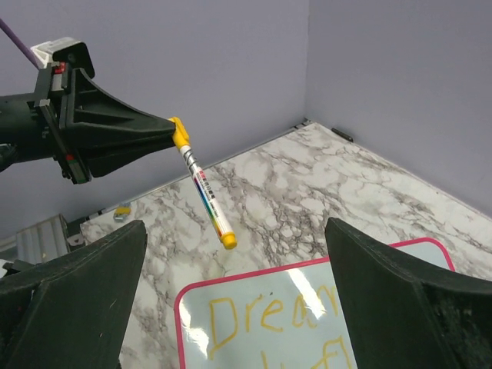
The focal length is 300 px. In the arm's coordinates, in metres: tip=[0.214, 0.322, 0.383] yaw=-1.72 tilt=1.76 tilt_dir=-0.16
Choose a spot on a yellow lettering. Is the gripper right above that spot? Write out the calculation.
Yellow lettering: pixel (217, 345)
Where the gripper would land: below the picture
Offset right in the picture ~ -0.039 m
Offset up in the picture ~ 0.043 m
Picture right, in the arm's axes = (cos(yaw), sin(yaw)) = (cos(-1.72), sin(-1.72)) = (-0.149, -0.989)
Picture up, in the arm's axes = (-sin(yaw), cos(yaw)) = (0.989, -0.149)
Move = offset right * picture right + offset up * picture up = -0.039 * (-0.149, -0.989) + 0.043 * (0.989, -0.149) = (0.048, 0.032) m
New position = tip + move = (0.214, 0.322) + (0.048, 0.032) = (0.262, 0.354) m
Distance to move = sqrt(0.048**2 + 0.032**2) = 0.058 m
Lined up (within 0.02 m)? 0.058 >= 0.02, so no
